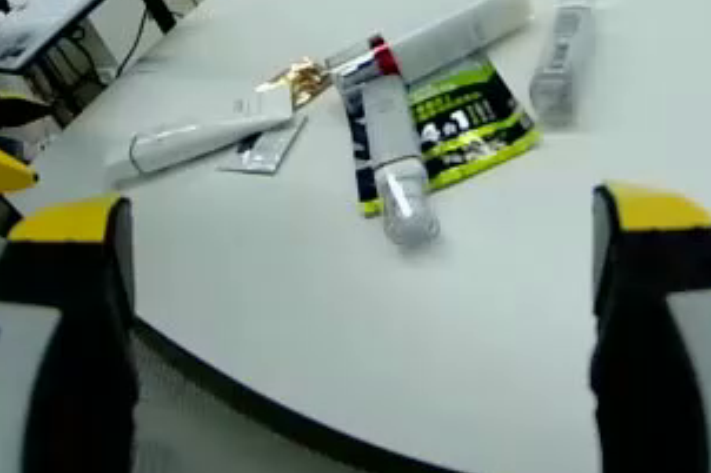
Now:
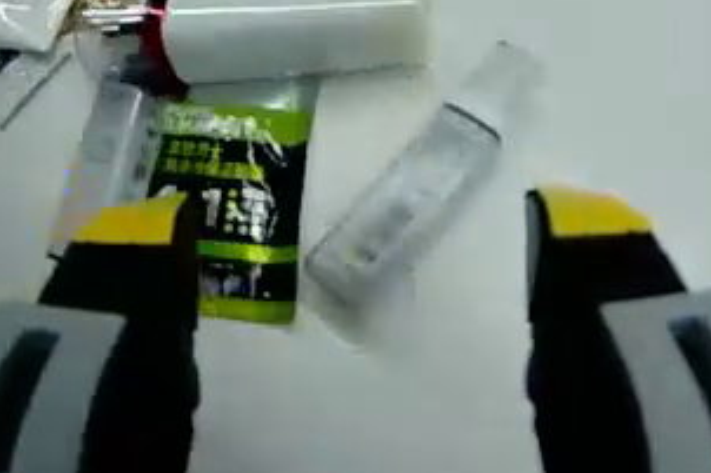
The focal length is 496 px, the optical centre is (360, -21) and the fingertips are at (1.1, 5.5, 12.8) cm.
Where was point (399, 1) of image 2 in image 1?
out of view
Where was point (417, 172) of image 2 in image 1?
[561, 33]
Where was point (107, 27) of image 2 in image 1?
[346, 70]
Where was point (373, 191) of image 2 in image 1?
[544, 51]
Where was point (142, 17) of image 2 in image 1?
[369, 50]
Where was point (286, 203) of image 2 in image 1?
[499, 101]
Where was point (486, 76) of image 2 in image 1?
out of view
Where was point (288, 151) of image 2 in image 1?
[487, 79]
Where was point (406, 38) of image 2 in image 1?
[520, 5]
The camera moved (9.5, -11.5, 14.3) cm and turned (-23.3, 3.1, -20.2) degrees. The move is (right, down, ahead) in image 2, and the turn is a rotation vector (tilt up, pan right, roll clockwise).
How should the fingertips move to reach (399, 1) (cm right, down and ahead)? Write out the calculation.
Match in image 1: out of view, so can't triangulate
Depth ~ 20.8 cm
Right of the camera = (x - centre x) * depth / focal length = (399 - 360) * 20.8 / 496 = 1.6 cm
Down from the camera = (y - centre y) * depth / focal length = (1 - (-21)) * 20.8 / 496 = 0.9 cm
From the fingertips = (right, down, depth) - fingertips = (1.6, 0.9, 20.8) - (1.1, 5.5, 12.8) = (0.5, -4.6, 8.0) cm
Between the fingers? no
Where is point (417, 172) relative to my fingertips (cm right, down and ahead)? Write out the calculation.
Match in image 1: (561, 33)
Lens distortion: small
Corrected for the turn = (561, 33) rotated by (23.3, -3.1, 20.2) degrees = (538, -105)
Shift in y = -105 - 172 = -277 px
Pixels from centre = -105 - (-21) = -84 px
Depth = (focal length * move down - pixels from centre * move ahead) / shift = (496 * (-11.5) - (-84) * 14.3) / (-277) = (-5704 - (-1201.2)) / (-277) = -4502.8 / (-277) = 16.3 cm
Right of the camera ~ 2.0 cm
Down from the camera ~ 6.7 cm
From the fingertips = (right, down, depth) - fingertips = (2.0, 6.7, 16.3) - (1.1, 5.5, 12.8) = (0.9, 1.2, 3.5) cm
Between the fingers? no
